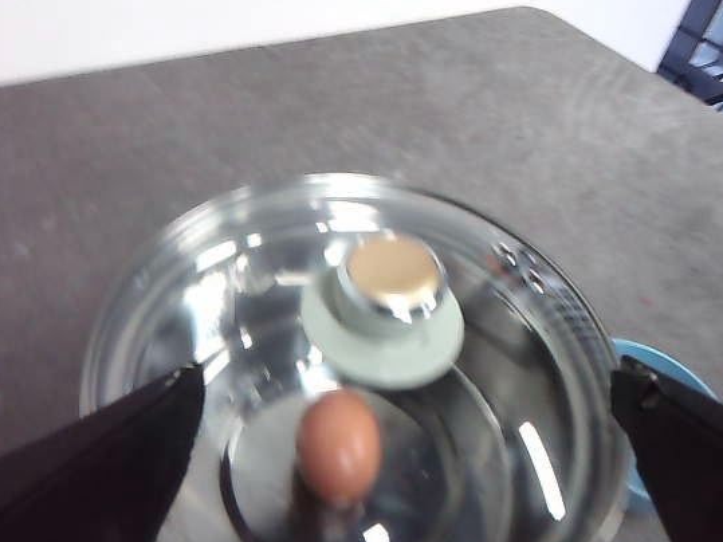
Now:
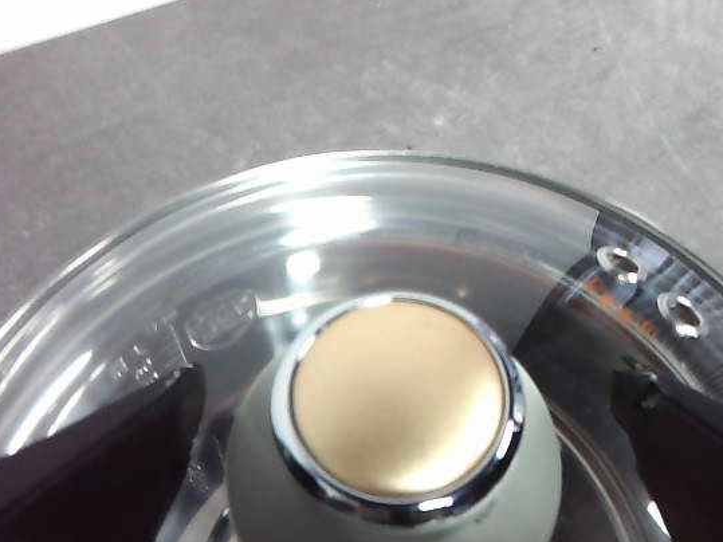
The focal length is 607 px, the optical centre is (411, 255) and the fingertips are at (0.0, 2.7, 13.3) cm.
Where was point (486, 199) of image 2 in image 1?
[433, 216]
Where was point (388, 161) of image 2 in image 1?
[375, 185]
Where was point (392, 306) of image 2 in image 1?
[391, 241]
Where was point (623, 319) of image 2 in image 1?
[506, 292]
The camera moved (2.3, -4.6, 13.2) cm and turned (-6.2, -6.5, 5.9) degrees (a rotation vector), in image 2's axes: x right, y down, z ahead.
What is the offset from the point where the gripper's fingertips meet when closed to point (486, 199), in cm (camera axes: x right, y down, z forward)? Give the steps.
In image 1: (433, 216)
Lens distortion: small
Without the rotation = (433, 216) rotated by (6.2, 6.5, -5.9) degrees = (496, 143)
Shift in y = 143 - 199 = -56 px
Pixels from centre = 143 - 255 = -112 px
Depth = (focal length * move down - pixels from centre * move ahead) / shift = (607 * (-4.6) - (-112) * 13.2) / (-56) = (-2792.2 - (-1478.4)) / (-56) = -1313.8 / (-56) = 23.5 cm
Right of the camera = (x - centre x) * depth / focal length = (486 - 411) * 23.5 / 607 = 2.9 cm
Down from the camera = (y - centre y) * depth / focal length = (199 - 255) * 23.5 / 607 = -2.2 cm
Offset = (right, down, depth) - fingertips = (2.9, -2.2, 23.5) - (0.0, 2.7, 13.3) = (2.9, -4.9, 10.2) cm
Would the fingertips close on that exact spot? no
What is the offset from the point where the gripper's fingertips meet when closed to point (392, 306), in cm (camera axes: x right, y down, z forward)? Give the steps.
In image 1: (391, 241)
Lens distortion: small
Without the rotation = (391, 241) rotated by (6.2, 6.5, -5.9) degrees = (455, 173)
Shift in y = 173 - 306 = -133 px
Pixels from centre = 173 - 255 = -82 px
Depth = (focal length * move down - pixels from centre * move ahead) / shift = (607 * (-4.6) - (-82) * 13.2) / (-133) = (-2792.2 - (-1082.4)) / (-133) = -1709.8 / (-133) = 12.9 cm
Right of the camera = (x - centre x) * depth / focal length = (392 - 411) * 12.9 / 607 = -0.4 cm
Down from the camera = (y - centre y) * depth / focal length = (306 - 255) * 12.9 / 607 = 1.1 cm
Offset = (right, down, depth) - fingertips = (-0.4, 1.1, 12.9) - (0.0, 2.7, 13.3) = (-0.4, -1.6, -0.4) cm
Would the fingertips close on that exact spot? maybe
